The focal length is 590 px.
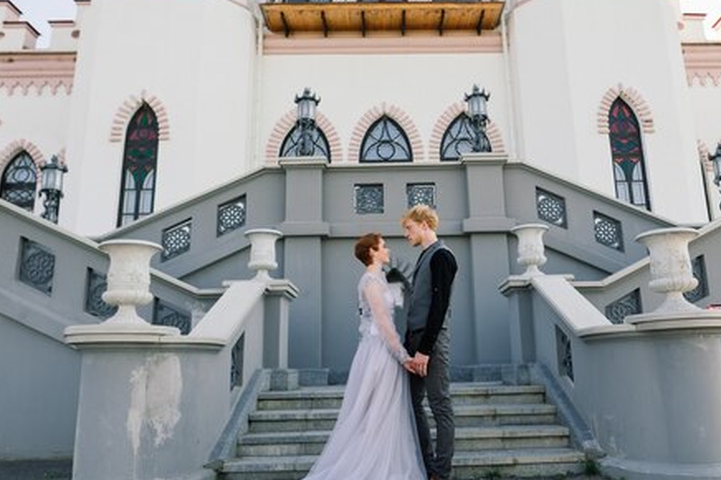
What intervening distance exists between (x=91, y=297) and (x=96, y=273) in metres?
0.28

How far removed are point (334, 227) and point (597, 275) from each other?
152 inches

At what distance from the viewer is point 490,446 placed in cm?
545

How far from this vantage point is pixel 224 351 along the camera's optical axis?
222 inches

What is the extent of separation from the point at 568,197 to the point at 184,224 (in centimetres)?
575

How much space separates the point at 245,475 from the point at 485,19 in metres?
12.0

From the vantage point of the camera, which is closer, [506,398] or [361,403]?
[361,403]

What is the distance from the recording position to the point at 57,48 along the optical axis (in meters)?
15.8

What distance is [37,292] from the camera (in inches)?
297

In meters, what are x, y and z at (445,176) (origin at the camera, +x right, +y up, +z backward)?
(1.29, 0.96, -8.76)

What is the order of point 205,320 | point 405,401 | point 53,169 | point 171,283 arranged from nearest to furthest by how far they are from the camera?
point 405,401 → point 205,320 → point 171,283 → point 53,169

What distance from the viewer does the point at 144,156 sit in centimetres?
1314

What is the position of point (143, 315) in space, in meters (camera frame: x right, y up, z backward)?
(-2.70, -0.93, -7.62)

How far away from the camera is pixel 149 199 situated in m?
13.0

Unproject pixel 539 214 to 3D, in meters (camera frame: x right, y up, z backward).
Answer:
(2.68, 0.38, -8.58)

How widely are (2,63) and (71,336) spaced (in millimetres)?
13958

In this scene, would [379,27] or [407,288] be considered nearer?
[407,288]

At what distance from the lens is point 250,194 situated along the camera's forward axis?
8.88 metres

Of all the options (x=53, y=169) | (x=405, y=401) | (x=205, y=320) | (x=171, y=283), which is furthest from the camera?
(x=53, y=169)

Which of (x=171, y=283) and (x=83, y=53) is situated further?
(x=83, y=53)

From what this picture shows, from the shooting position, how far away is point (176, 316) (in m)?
7.61

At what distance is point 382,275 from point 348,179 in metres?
4.07

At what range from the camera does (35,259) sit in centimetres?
771
